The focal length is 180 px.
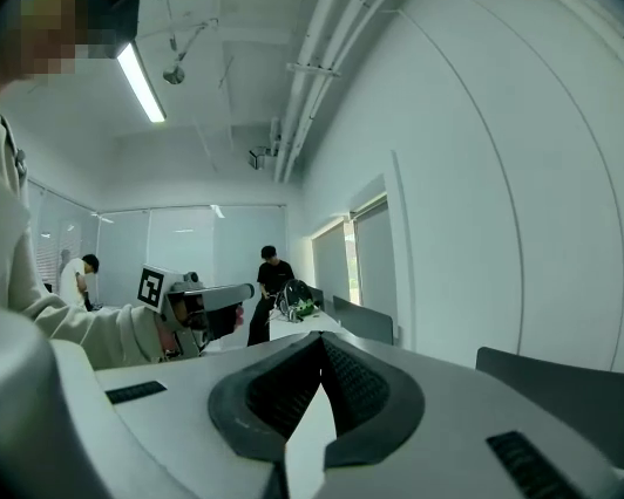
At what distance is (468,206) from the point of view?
0.482 m

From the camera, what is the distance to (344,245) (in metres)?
1.744

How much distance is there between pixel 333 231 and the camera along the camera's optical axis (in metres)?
2.008

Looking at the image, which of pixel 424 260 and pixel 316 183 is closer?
pixel 424 260

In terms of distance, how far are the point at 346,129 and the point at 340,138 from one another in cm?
12.0

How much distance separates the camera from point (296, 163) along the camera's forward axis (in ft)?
9.735

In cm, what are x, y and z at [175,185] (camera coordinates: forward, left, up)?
(237.9, 222.4, 102.5)

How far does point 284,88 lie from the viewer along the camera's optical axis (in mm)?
1786

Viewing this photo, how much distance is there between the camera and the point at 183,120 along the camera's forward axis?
201.6cm

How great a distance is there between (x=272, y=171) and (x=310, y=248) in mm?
1480

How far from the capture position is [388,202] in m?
0.872

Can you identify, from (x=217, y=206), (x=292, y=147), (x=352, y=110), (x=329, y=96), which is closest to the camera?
(x=352, y=110)

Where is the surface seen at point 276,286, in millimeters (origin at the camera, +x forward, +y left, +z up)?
(2429, 503, -519)

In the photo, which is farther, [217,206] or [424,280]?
[217,206]

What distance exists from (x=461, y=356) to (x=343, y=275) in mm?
1356

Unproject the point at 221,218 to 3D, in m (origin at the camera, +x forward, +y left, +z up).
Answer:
(2.570, 1.418, 0.480)

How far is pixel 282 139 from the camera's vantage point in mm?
1857

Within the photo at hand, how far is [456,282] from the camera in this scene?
0.539 metres

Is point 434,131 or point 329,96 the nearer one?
point 434,131

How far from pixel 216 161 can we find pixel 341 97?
2.262 meters

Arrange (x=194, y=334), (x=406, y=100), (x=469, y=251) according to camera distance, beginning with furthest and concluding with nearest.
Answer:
1. (x=406, y=100)
2. (x=469, y=251)
3. (x=194, y=334)

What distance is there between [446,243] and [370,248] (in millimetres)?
783

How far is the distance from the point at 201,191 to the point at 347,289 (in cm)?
263.5
